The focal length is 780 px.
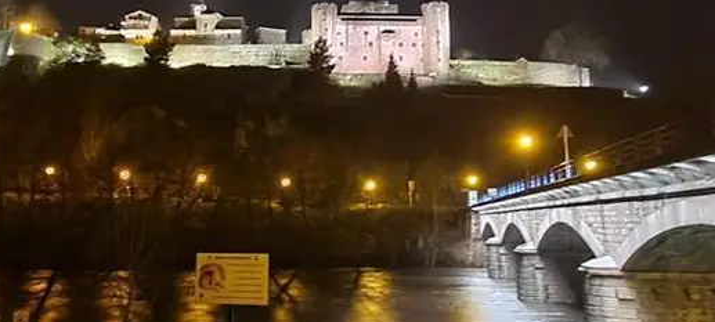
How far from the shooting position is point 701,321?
1051 inches

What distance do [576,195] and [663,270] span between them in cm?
750

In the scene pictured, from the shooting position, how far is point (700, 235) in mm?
23675

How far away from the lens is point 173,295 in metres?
50.2

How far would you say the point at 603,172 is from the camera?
27.5m

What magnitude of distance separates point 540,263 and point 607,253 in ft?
64.0

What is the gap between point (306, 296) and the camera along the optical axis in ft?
173

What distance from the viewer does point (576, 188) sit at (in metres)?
33.4

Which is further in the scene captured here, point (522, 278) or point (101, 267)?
point (101, 267)

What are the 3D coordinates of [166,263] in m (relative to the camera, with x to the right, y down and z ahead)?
(-17.03, 9.09, 68.81)

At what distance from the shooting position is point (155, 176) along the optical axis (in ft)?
240

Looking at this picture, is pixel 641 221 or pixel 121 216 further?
pixel 121 216

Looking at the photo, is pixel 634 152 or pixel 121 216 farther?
pixel 121 216

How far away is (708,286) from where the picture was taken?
2724cm

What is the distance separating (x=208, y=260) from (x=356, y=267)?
66517mm

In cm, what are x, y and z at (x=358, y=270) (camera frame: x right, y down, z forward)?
(-6, 1070, 7833)

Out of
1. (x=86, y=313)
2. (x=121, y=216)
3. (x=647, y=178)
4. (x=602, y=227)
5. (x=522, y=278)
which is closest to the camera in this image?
(x=647, y=178)

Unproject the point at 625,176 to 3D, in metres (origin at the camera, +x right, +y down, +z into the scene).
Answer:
(8.20, 0.43, 25.39)

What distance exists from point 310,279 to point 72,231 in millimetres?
27805

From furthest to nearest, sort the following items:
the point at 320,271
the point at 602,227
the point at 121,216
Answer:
the point at 320,271 > the point at 121,216 > the point at 602,227

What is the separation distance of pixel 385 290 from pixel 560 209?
2178 centimetres

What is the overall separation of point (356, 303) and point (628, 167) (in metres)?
28.0

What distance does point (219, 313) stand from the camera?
4080 cm
